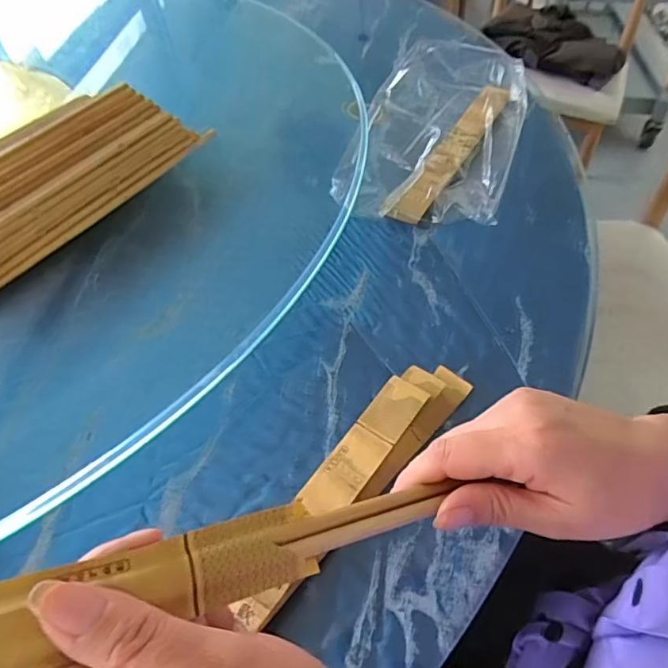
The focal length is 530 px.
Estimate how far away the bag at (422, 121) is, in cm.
56.8
